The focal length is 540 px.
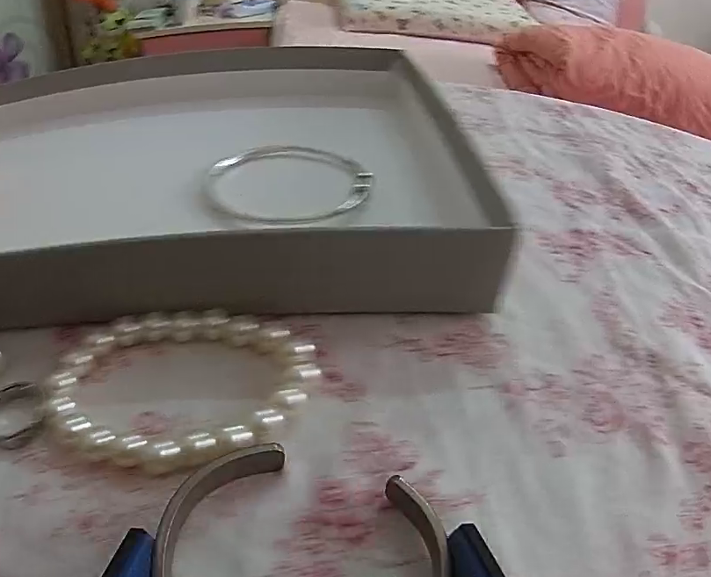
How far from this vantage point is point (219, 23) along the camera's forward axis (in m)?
1.682

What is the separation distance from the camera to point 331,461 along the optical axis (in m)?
0.134

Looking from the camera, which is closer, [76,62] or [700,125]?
[700,125]

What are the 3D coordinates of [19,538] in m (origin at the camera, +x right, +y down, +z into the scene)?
(-0.085, 0.060, 0.107)

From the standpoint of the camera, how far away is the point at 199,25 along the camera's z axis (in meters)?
1.673

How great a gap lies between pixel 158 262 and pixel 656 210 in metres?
0.250

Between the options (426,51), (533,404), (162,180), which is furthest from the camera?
(426,51)

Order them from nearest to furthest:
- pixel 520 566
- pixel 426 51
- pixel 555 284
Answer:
pixel 520 566, pixel 555 284, pixel 426 51

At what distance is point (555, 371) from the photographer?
6.50 inches

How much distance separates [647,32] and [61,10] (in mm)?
2424

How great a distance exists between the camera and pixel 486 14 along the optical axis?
5.272 feet

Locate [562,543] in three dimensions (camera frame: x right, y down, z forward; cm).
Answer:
(5.5, 6.2, 12.0)

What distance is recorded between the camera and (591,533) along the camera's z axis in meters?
0.122

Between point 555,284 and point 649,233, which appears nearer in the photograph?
point 555,284

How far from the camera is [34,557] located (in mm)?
104

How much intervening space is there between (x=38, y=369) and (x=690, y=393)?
22.1cm

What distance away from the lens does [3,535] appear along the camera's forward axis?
0.107 metres

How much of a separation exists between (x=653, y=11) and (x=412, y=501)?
2.661m

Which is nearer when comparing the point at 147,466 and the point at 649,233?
the point at 147,466

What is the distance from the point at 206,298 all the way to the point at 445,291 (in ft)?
0.244

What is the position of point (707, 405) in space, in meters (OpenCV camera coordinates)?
(0.125, 0.034, 0.160)

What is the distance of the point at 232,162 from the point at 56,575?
195 millimetres

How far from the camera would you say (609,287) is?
0.667ft
